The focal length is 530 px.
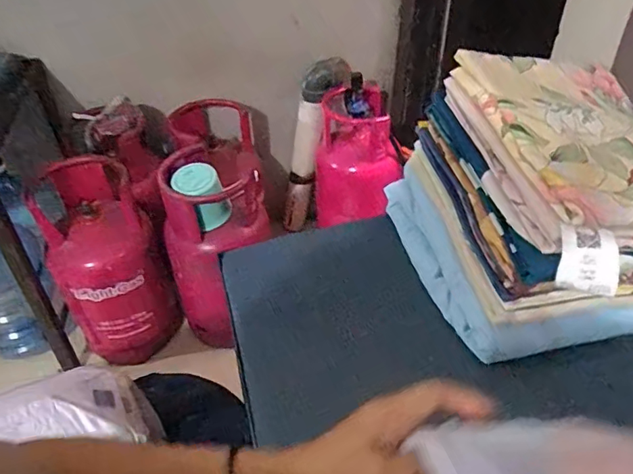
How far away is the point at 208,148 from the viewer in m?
1.593

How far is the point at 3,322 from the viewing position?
59.90 inches

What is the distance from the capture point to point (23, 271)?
142.5cm

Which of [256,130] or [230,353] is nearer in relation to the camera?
[230,353]

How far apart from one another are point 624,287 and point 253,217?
3.349 ft

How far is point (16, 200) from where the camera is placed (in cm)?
136.4

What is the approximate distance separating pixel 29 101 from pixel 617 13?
165.1 cm

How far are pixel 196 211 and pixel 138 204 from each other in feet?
0.638

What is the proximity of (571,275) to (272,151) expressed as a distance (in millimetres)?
1804

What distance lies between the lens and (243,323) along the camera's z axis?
0.925 meters

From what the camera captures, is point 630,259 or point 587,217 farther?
point 630,259

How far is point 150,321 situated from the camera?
5.184 ft

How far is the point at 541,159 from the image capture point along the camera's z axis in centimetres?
60.7

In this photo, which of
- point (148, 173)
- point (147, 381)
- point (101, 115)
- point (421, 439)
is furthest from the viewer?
point (101, 115)

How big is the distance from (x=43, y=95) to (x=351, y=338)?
1.319 metres

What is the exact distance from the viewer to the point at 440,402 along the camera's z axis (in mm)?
357

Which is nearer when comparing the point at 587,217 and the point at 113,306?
the point at 587,217

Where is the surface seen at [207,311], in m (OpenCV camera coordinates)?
(-0.330, 0.225, 1.599)

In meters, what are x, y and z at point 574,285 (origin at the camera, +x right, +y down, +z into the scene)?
(0.277, 0.052, 0.570)

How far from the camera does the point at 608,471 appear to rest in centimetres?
28.6

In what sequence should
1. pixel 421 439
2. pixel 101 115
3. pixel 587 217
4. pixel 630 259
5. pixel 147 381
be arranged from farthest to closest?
1. pixel 101 115
2. pixel 147 381
3. pixel 630 259
4. pixel 587 217
5. pixel 421 439

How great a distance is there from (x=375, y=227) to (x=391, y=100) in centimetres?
124.0

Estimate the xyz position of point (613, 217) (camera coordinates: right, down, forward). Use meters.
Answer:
(0.310, -0.021, 0.554)
